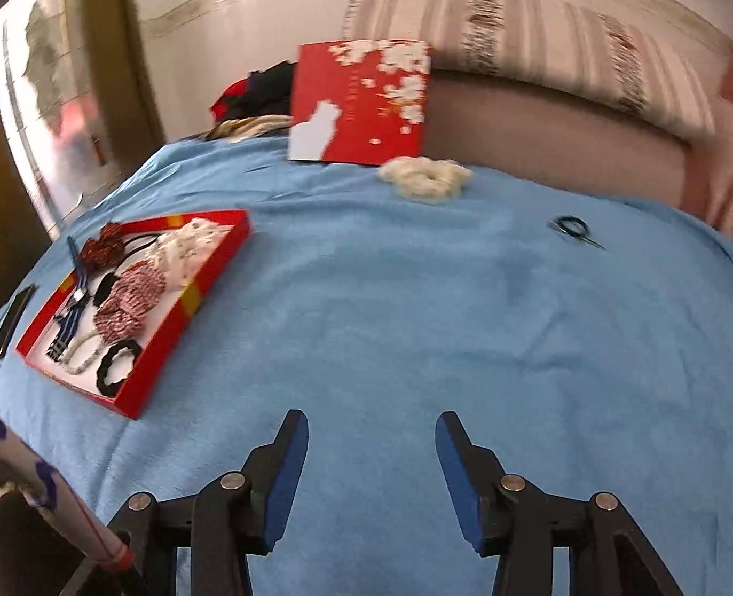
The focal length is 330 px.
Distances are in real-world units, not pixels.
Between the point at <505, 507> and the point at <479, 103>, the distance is 61.4 centimetres.
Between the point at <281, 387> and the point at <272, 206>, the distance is 27.5 centimetres.
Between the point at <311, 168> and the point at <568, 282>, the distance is 43.6 centimetres.
